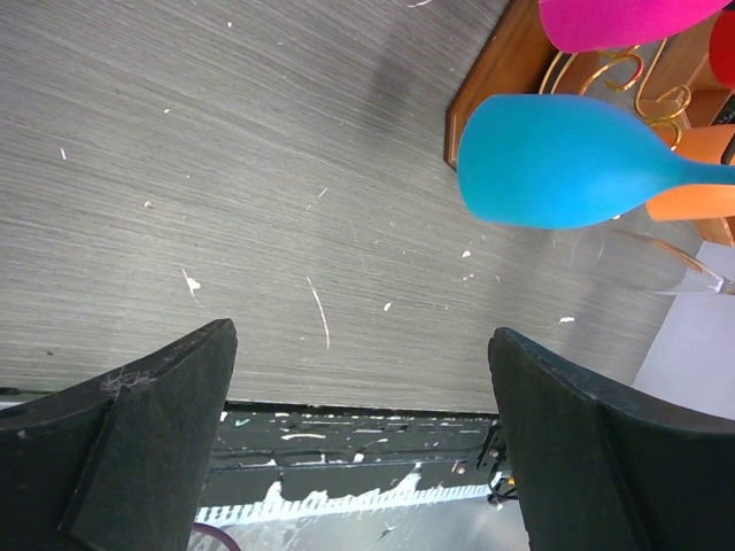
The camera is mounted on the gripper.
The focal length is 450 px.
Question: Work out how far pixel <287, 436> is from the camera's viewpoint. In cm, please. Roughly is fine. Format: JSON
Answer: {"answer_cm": 45}

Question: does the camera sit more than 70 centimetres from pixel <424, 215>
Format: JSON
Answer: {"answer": false}

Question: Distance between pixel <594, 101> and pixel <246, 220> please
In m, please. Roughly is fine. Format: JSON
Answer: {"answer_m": 0.25}

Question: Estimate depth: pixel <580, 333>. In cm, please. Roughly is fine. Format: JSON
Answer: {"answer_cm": 65}

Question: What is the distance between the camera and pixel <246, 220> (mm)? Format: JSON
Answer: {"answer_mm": 355}

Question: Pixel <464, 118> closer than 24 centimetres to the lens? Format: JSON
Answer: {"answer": false}

